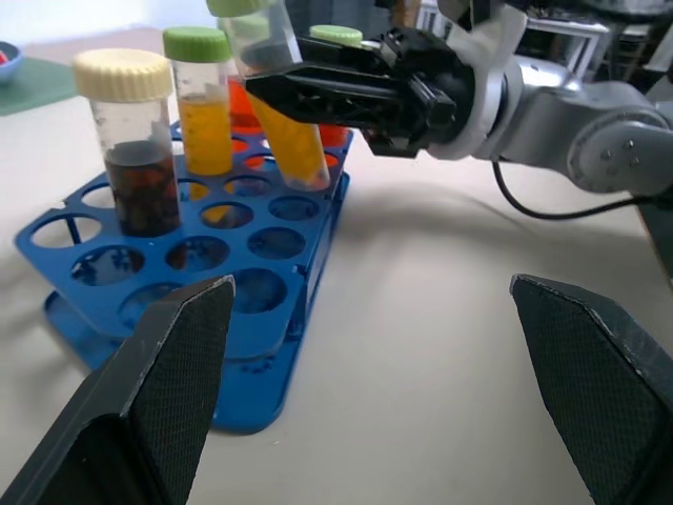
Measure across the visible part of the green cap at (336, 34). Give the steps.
True size ≈ 3.4 cm
Edge pixels: (310, 29), (362, 39)
Apparent size = √((362 - 310)² + (39 - 29)²) = 53 px
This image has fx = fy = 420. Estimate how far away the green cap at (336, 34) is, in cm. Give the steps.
Distance = focal length × true size / apparent size = 420 × 3.4 / 53 = 26.9 cm
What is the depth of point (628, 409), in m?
0.063
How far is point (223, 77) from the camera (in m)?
0.232
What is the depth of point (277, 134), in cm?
23.4
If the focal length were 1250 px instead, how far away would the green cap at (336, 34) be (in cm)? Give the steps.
Distance = focal length × true size / apparent size = 1250 × 3.4 / 53 = 80.2 cm
